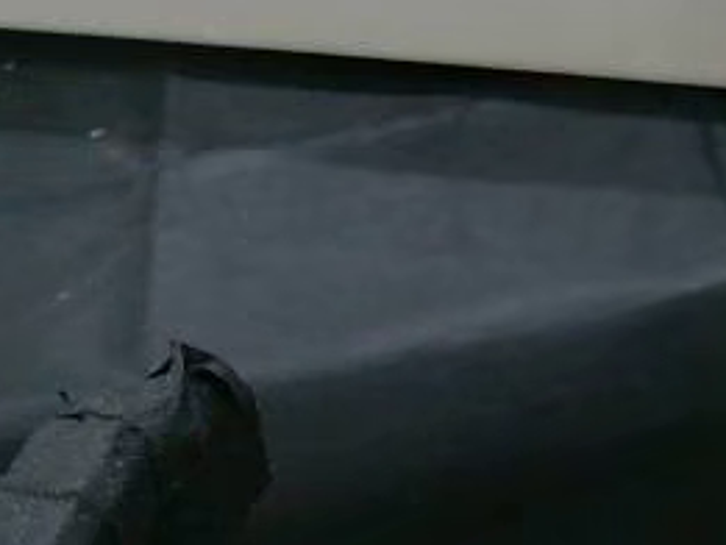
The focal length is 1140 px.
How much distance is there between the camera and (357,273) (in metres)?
0.221

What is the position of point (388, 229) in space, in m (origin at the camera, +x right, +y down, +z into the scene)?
(0.005, -0.008, 0.229)

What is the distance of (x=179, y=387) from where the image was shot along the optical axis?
0.308 feet

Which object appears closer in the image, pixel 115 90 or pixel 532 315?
pixel 532 315

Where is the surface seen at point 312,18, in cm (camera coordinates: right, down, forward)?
(-1.2, -6.0, 27.2)

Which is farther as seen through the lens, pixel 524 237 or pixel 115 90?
pixel 115 90

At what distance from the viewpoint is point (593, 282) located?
20.7cm

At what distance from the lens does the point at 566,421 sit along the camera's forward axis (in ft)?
0.705

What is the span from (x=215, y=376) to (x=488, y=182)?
0.141 metres

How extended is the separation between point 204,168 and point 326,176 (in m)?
0.029

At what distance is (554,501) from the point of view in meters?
0.226

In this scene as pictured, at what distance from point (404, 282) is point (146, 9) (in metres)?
0.117

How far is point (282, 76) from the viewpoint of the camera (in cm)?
27.3

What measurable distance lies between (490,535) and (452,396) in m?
0.038

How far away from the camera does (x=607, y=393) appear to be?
8.33 inches

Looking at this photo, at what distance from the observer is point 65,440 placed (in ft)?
0.281

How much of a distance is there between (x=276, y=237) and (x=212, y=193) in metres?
0.022

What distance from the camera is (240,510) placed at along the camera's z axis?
101mm

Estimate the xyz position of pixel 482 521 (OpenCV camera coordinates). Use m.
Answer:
(0.025, 0.052, 0.230)
